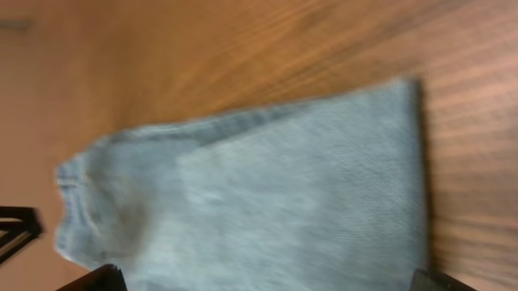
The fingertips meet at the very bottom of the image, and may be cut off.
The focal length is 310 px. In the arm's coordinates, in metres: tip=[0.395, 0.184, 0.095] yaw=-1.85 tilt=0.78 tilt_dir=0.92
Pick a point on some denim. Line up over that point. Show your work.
Denim: pixel (249, 208)
Where the gripper would land: (392, 211)
Error right in the image ≈ -0.109 m
Error up in the image ≈ -0.020 m
Image right, in the arm's axes = (cos(yaw), sin(yaw)) = (cos(-1.85), sin(-1.85)) = (-0.276, -0.961)
Image up, in the arm's axes = (-sin(yaw), cos(yaw)) = (0.961, -0.276)
Move = error right * image right + error up * image up = -0.109 * (-0.276, -0.961) + (-0.020) * (0.961, -0.276) = (0.011, 0.110) m
Target = tip + move = (0.395, 0.184) + (0.011, 0.110) = (0.406, 0.294) m
Distance to move = sqrt(0.011^2 + 0.110^2) = 0.111 m
Lined up before the move (within 0.02 m)? 0.111 >= 0.02, so no
